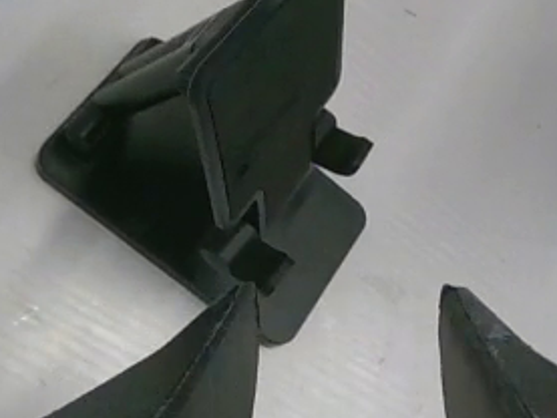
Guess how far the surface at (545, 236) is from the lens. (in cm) 36.3 centimeters
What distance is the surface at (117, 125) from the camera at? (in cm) 28.5 centimeters
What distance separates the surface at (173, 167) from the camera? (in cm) 29.4 centimeters
